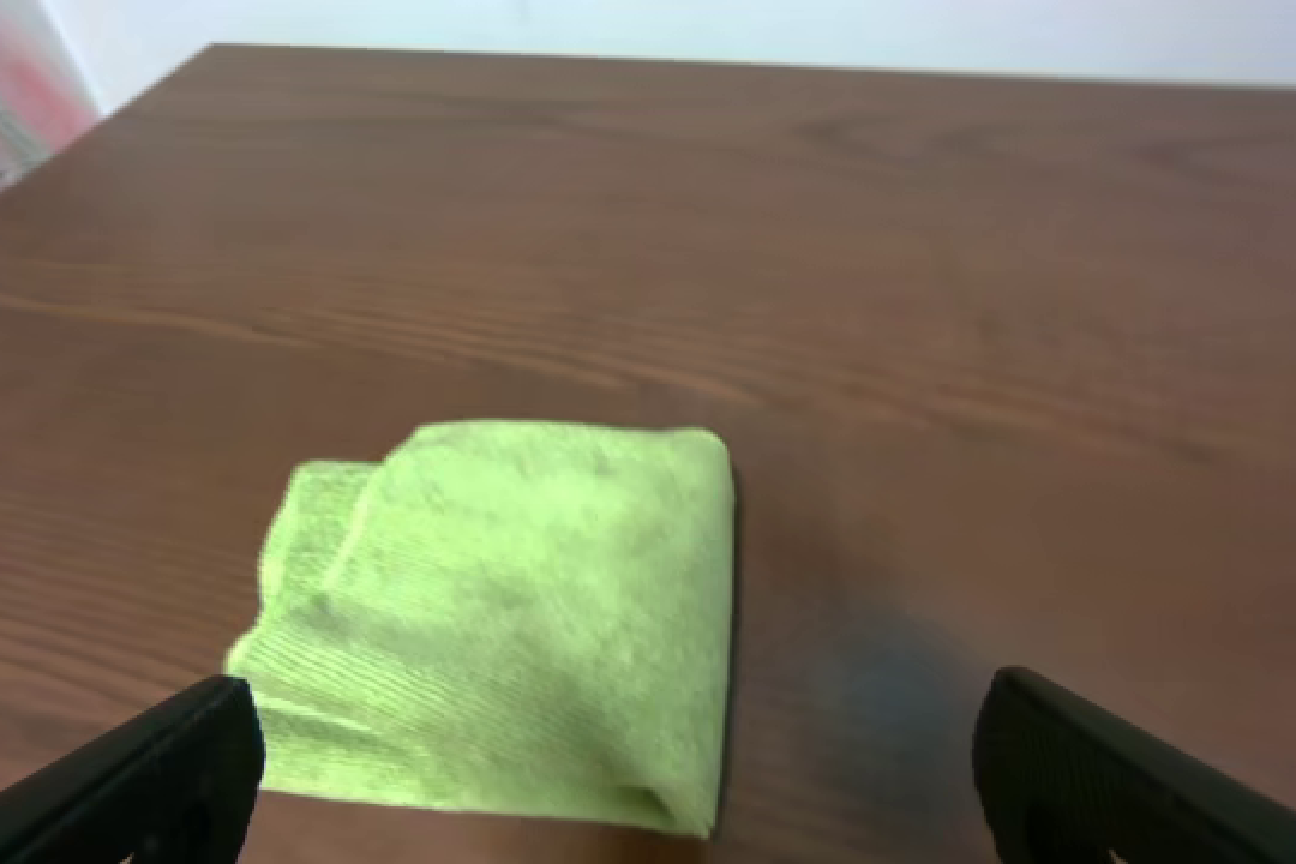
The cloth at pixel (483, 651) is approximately 150 millimeters in width.
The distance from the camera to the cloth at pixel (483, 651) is 225 millimeters.
